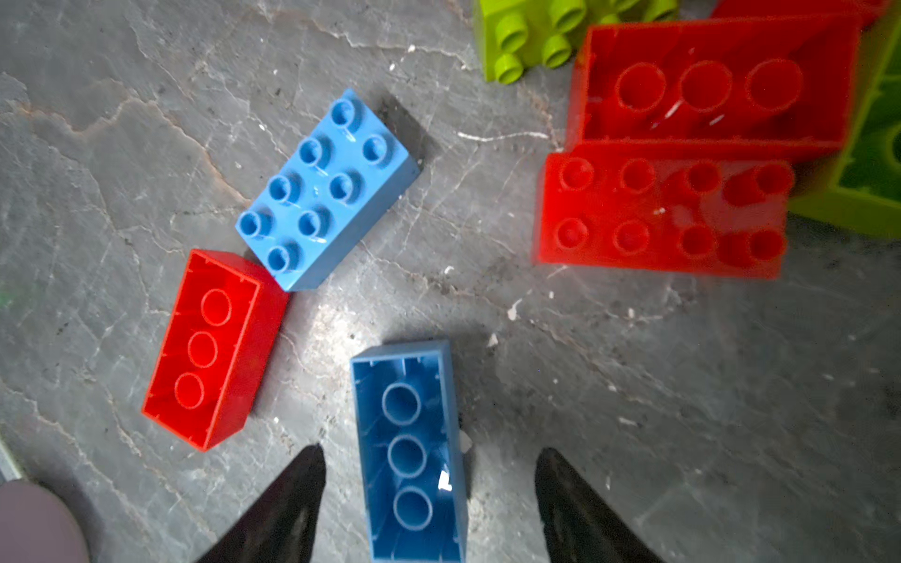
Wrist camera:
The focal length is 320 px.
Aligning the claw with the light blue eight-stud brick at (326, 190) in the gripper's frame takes 3.4 cm to the left and 6.5 cm up.
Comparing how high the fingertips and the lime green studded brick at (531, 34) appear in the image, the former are lower.
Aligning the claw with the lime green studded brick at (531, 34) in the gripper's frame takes 3.3 cm to the right and 10.8 cm up.
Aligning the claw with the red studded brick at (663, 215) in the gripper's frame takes 6.7 cm to the right and 6.3 cm up.
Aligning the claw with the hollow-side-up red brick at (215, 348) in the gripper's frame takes 7.9 cm to the left and 1.4 cm up.
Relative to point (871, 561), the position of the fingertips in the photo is higher.
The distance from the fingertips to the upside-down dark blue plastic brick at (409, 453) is 1.5 cm.
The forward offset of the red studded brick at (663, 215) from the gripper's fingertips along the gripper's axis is 2.6 cm.
